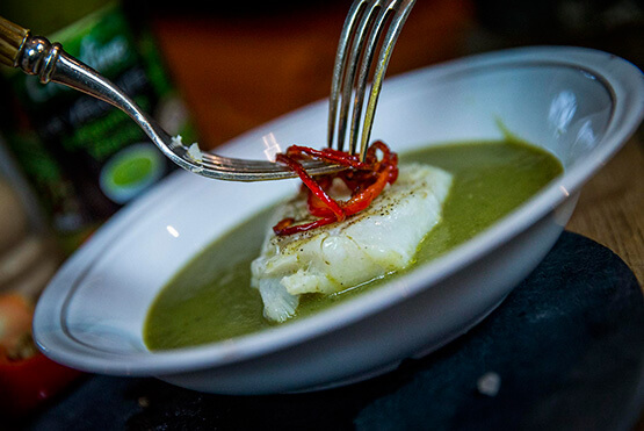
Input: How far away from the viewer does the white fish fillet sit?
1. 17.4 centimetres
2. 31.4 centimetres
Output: 2
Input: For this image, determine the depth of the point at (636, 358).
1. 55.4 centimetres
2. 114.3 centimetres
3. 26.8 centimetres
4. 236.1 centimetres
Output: 3
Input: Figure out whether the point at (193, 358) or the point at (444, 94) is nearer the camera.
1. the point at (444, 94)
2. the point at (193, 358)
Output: 2
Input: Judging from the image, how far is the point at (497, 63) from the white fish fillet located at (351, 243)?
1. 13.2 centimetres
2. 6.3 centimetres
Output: 1
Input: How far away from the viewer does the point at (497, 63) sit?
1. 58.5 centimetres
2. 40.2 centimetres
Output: 2
